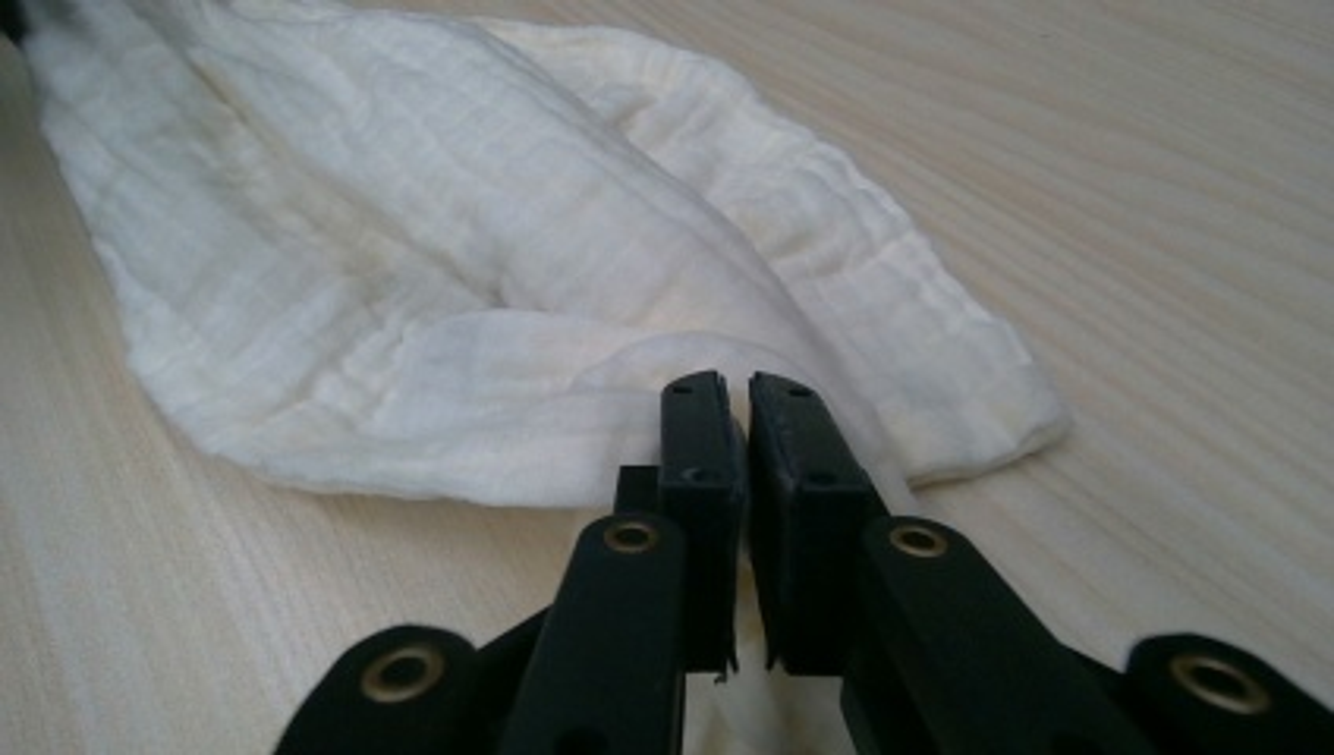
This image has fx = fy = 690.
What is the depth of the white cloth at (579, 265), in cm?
16.8
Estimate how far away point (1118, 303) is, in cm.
15.2
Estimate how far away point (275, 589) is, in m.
0.130
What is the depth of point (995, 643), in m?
0.055
